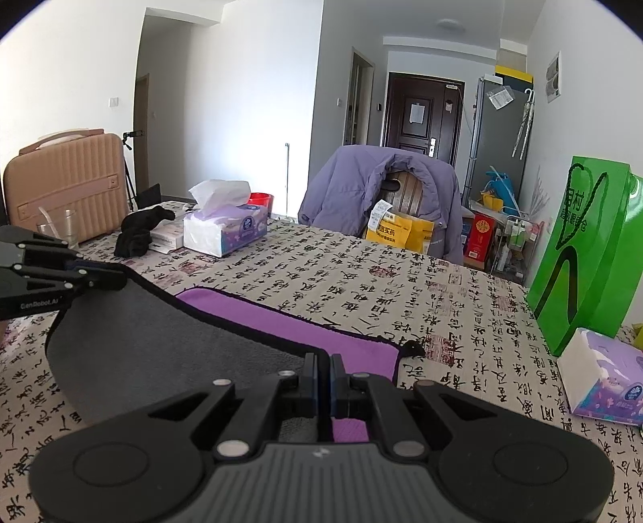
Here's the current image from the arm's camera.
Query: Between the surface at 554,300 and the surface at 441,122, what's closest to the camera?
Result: The surface at 554,300
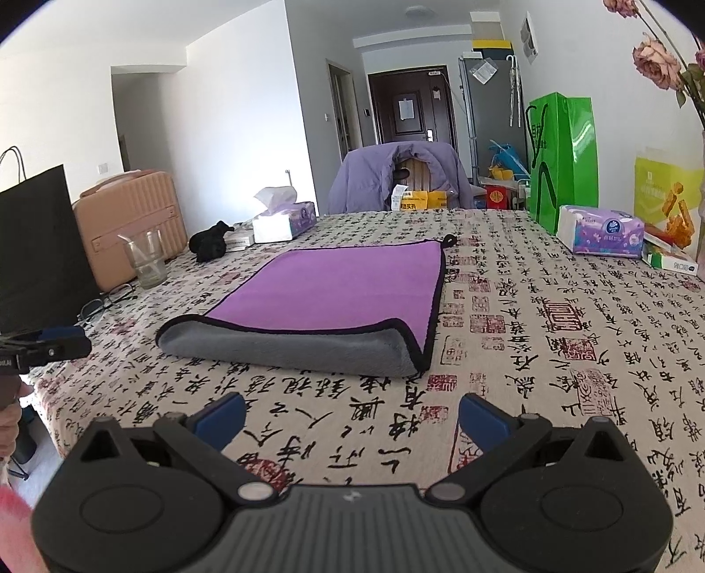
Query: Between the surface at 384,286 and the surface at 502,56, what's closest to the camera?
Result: The surface at 384,286
